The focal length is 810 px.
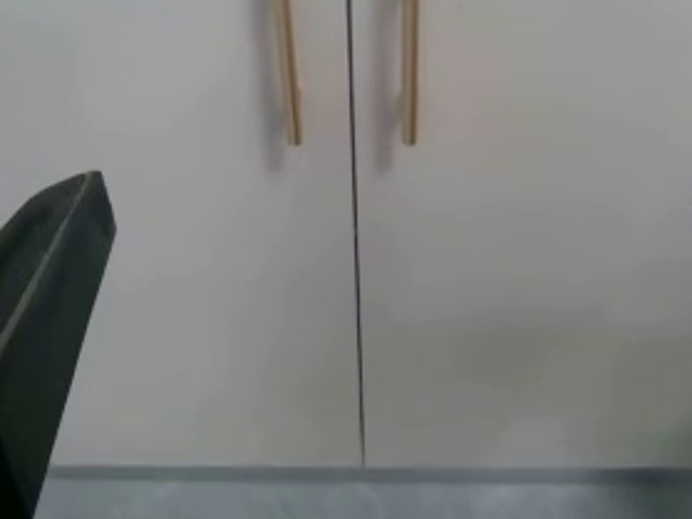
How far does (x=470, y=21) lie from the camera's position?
0.497 metres

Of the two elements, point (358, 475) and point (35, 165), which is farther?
point (358, 475)

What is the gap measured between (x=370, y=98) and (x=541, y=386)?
35.0cm

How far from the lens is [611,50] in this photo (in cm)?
50.9

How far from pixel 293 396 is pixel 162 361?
12.7 centimetres

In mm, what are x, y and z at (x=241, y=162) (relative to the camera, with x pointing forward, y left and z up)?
(577, 78, 69)

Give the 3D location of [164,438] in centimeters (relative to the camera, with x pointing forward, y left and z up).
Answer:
(81.0, 18.6, -18.1)

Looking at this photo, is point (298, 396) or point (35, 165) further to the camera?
point (298, 396)

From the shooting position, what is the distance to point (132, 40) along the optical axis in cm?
51.2

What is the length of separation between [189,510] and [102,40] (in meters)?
0.596

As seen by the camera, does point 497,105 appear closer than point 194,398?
Yes

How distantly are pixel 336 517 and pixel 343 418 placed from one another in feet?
0.618

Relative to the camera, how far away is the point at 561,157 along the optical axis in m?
0.568

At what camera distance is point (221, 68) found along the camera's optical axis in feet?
1.722

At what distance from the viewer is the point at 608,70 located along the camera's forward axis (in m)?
0.519

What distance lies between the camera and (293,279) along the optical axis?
657 mm

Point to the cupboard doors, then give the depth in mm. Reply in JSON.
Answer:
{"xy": [353, 147], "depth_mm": 569}

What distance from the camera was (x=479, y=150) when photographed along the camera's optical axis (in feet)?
1.858
